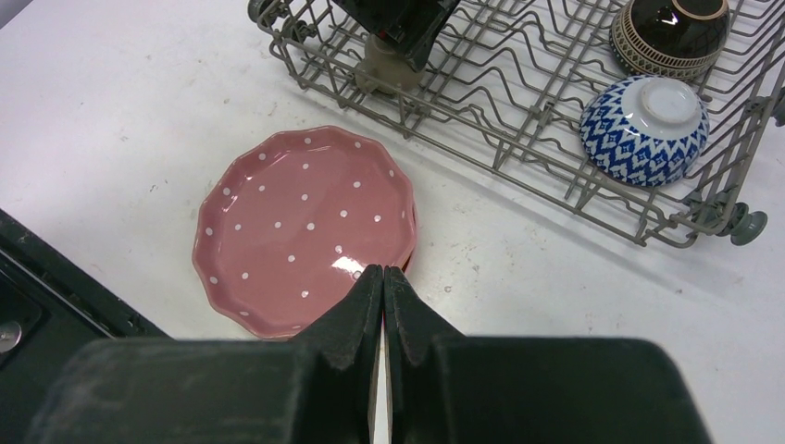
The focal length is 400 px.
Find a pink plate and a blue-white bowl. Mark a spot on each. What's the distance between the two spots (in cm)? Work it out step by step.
Pink plate: pixel (306, 213), depth ≈ 36.4 cm
Blue-white bowl: pixel (644, 120), depth ≈ 35.8 cm
Offset in the image plane ≈ 31.6 cm
Depth offset = 36.4 - 35.8 = 0.6 cm
Straight-line distance = √(offset in the image plane² + depth offset²) = √(31.6² + 0.6²) = 31.6 cm
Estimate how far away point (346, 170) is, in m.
0.374
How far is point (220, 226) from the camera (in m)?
0.369
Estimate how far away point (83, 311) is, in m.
0.403
